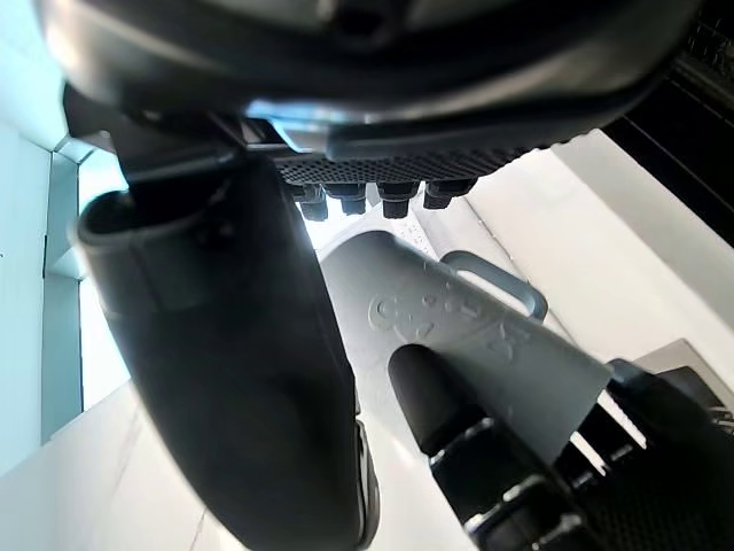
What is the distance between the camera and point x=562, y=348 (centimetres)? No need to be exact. The depth is 12 cm.
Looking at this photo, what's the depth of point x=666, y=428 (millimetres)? Point x=666, y=428 sits about 133 mm away.
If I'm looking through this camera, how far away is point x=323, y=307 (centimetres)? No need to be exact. Close to 7 cm.
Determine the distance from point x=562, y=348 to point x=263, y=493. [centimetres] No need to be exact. I'd say 10 cm.
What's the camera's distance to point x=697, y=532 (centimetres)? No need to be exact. 10 cm, roughly.
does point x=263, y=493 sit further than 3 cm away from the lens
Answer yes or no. yes
